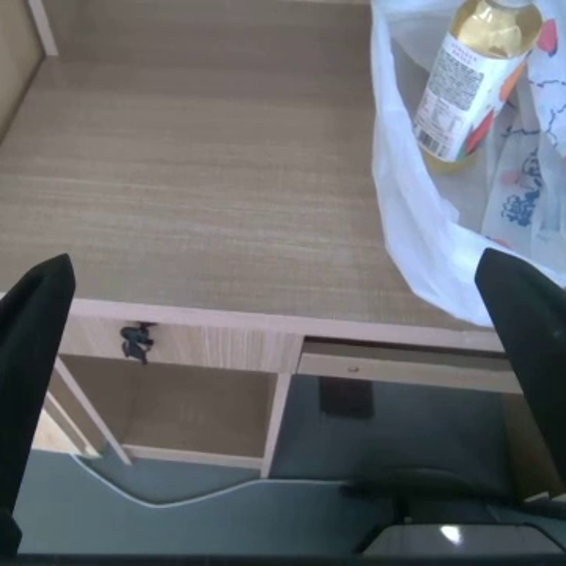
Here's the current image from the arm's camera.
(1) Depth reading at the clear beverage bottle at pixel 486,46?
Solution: 40.2 cm
